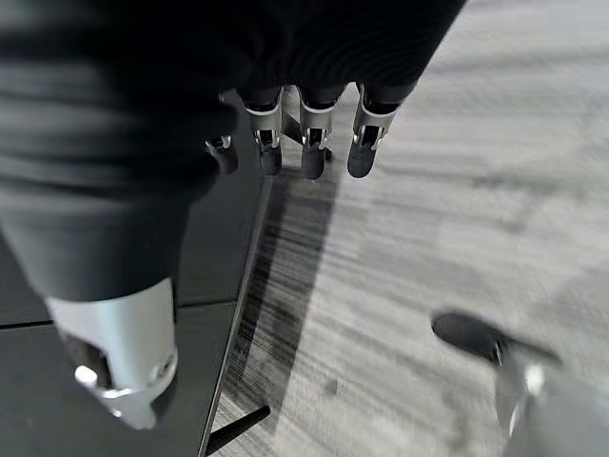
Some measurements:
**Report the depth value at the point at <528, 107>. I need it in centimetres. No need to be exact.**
52 cm

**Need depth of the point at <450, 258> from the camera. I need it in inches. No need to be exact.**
22 in

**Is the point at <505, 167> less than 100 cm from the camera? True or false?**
True

